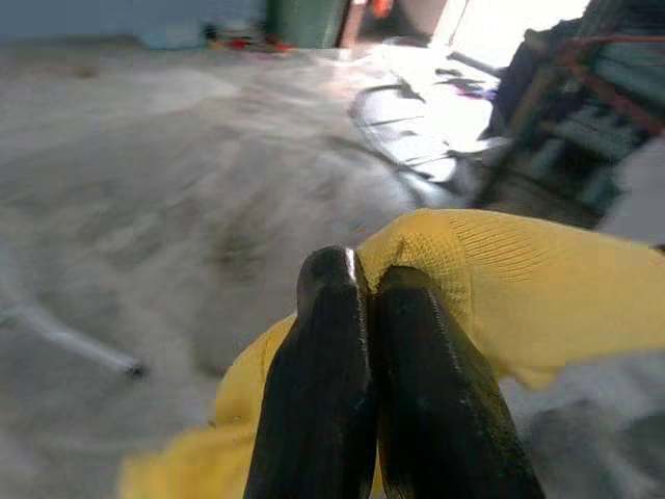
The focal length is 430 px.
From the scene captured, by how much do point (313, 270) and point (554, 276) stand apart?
59 mm

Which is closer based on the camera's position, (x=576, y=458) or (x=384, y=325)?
(x=384, y=325)

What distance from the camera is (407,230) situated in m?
0.092

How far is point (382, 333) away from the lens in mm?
71

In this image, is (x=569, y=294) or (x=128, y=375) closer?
(x=569, y=294)

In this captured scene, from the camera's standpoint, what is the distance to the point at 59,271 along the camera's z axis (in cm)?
94.3

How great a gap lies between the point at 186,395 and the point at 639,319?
88.5cm

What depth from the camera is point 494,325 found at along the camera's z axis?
10.1cm

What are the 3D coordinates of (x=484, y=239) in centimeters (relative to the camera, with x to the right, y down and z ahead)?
(3.5, -0.2, 9.7)

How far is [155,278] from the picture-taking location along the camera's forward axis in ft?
3.271

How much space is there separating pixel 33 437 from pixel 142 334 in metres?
0.255

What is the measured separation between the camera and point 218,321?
0.964 meters

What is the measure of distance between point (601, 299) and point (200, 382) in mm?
884

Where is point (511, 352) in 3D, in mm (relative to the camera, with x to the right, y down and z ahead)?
(45, 27, 106)

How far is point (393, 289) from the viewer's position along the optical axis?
0.250ft

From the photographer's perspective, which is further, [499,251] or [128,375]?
[128,375]

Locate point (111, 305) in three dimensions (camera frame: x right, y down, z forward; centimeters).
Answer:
(-48.9, 12.6, 92.5)

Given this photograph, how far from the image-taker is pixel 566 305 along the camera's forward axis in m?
0.102

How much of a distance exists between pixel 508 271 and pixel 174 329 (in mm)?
933

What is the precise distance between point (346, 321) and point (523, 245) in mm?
55

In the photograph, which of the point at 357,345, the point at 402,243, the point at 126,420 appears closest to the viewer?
the point at 357,345

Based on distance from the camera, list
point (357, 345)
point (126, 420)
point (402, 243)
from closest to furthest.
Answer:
point (357, 345), point (402, 243), point (126, 420)

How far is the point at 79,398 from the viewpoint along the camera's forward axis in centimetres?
82.2
